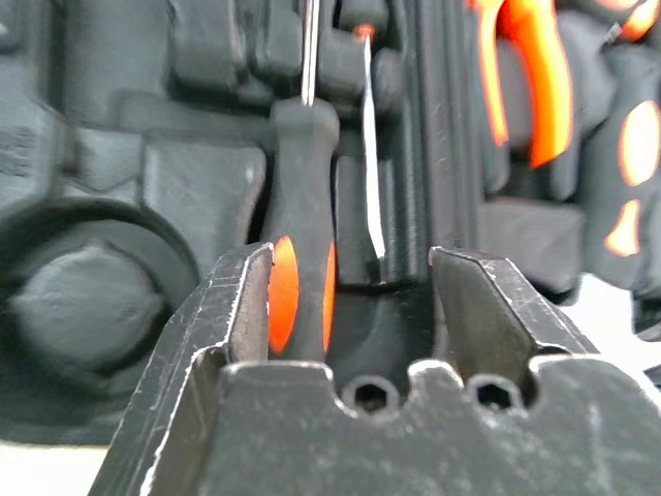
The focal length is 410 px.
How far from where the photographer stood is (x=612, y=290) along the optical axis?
166 mm

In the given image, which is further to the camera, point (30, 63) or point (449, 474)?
point (30, 63)

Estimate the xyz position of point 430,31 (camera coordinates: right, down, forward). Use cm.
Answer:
(3.8, -8.0, 14.9)

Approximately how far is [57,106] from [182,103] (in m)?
0.035

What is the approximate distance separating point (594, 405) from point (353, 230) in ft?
0.312

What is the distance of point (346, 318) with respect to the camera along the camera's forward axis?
0.134m

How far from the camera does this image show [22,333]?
3.95 inches

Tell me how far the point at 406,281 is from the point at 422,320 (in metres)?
0.014

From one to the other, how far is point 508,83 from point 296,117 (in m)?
0.091

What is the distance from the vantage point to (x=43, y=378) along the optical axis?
9.9cm

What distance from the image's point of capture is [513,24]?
16.7cm

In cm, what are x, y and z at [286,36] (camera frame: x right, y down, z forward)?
(-1.3, -6.9, 13.3)

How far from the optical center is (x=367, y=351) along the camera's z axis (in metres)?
0.132

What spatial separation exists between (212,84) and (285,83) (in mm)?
23

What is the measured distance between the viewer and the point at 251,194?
0.123 meters

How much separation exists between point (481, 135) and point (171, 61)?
0.350 ft

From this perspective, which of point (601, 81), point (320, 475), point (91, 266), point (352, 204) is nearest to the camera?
point (320, 475)

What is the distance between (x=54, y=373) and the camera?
0.100 metres

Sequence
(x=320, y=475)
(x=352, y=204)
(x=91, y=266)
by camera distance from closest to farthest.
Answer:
(x=320, y=475) < (x=91, y=266) < (x=352, y=204)

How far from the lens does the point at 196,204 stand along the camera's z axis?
116 millimetres

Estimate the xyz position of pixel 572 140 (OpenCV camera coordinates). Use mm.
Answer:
(100, -44, 164)

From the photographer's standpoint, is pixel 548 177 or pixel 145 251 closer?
pixel 145 251

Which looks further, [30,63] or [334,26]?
[334,26]
